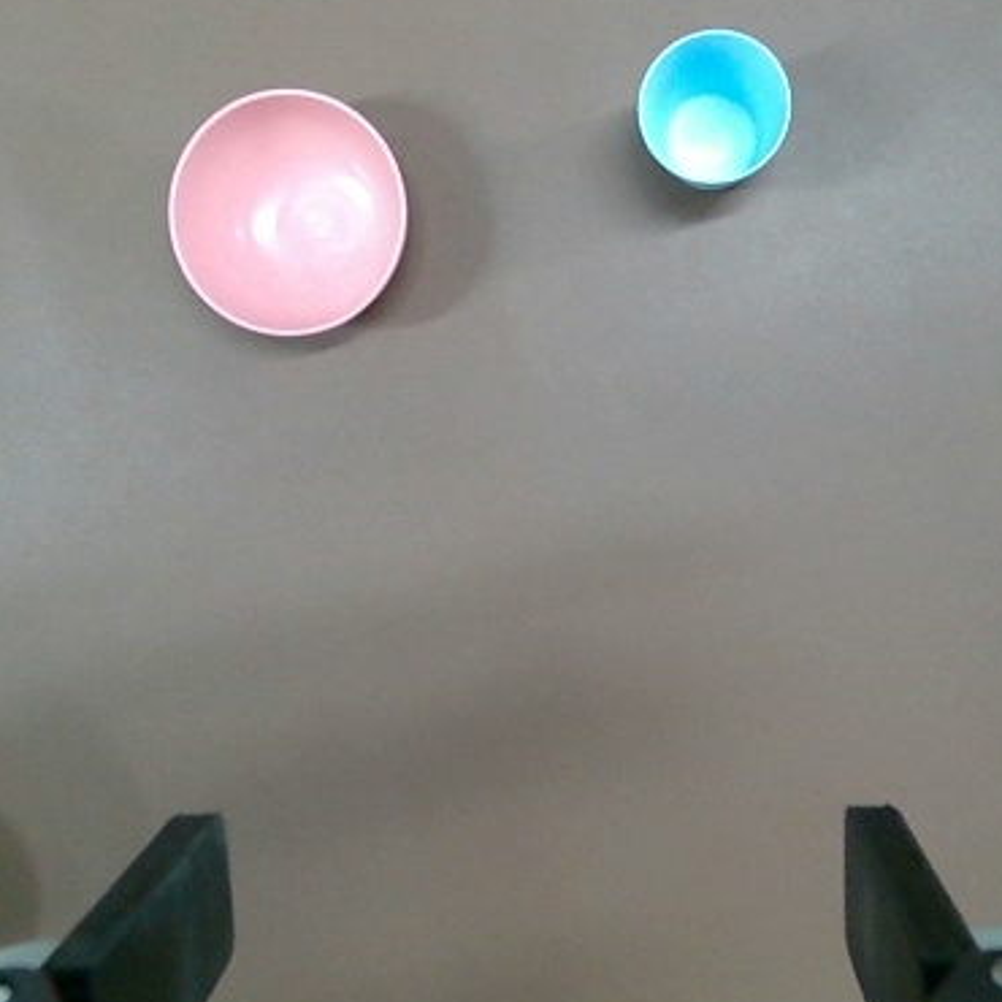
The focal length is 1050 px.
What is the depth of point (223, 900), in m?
0.150
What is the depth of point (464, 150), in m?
0.616
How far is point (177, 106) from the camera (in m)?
0.628
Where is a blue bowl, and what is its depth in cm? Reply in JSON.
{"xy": [716, 96], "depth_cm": 59.5}
